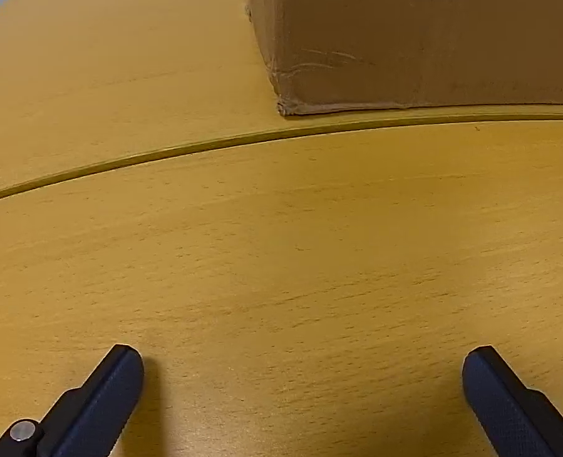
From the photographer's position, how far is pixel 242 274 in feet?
0.46

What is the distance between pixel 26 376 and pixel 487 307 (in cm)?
17.5

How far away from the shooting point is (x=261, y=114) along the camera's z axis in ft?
0.65

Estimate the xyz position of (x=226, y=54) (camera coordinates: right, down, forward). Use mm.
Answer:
(-39, -120, 244)

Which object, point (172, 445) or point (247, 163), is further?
point (247, 163)

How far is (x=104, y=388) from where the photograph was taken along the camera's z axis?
0.09 metres

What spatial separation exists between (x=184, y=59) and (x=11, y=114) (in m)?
0.14

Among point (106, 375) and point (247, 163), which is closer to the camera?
point (106, 375)

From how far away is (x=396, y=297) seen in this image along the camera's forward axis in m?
0.13

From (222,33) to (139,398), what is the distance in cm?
25.8

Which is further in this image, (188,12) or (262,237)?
(188,12)

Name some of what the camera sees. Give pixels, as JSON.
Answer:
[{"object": "brown cardboard box", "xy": [434, 44]}]

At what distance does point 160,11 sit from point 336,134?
0.837 feet

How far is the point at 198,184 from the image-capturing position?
168 millimetres

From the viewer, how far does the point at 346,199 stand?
159 mm

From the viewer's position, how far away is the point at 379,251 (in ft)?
0.47

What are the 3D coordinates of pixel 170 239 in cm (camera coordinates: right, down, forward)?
(-4.4, 0.4, 15.0)

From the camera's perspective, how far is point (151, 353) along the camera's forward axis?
121 millimetres
